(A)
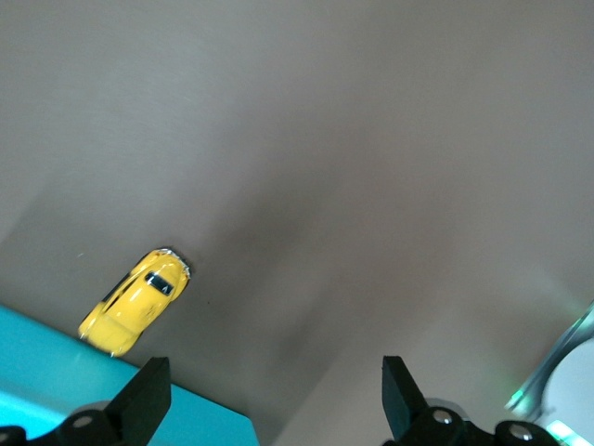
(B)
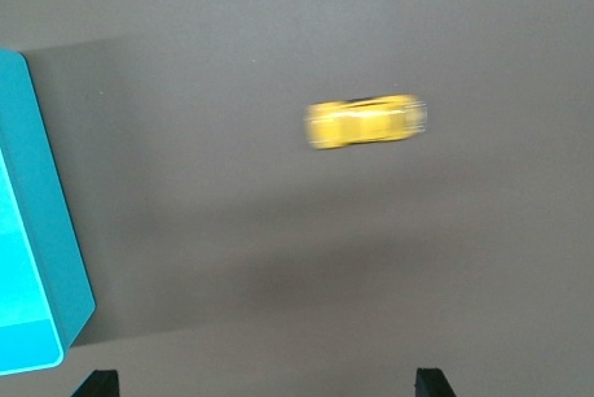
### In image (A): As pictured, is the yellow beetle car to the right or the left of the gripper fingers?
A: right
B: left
B

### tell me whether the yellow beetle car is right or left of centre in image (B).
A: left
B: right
B

